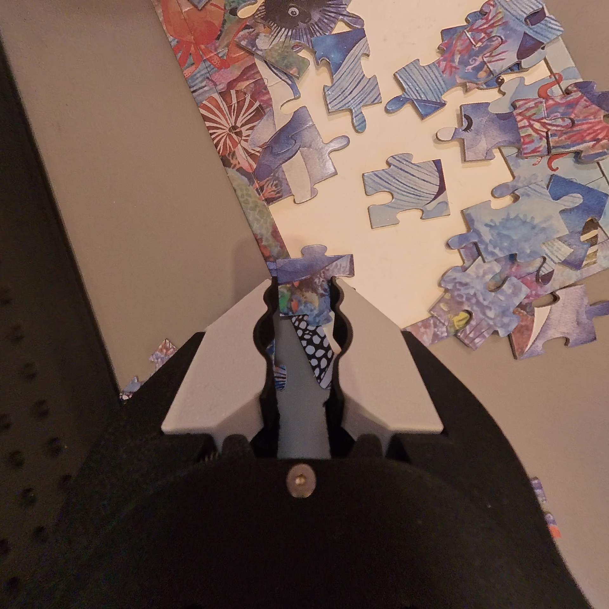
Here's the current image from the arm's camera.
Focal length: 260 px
Between the surface at (415,231) and the surface at (533,528), the object deeper in the scene is the surface at (415,231).
The surface at (209,139) sits 16 cm from the camera.
Measured from the camera, the surface at (160,29) is 16 cm away.
The distance from the surface at (12,376) to the surface at (160,29) is 23 cm.
Looking through the camera, the surface at (494,197) is about 15 cm away.
Relative to the camera, the surface at (331,235) sits at a depth of 16 cm.
Measured from the camera, the surface at (12,376) is 14 cm away.
Taking depth into account, the surface at (533,528) and the surface at (209,139) are 21 cm apart.
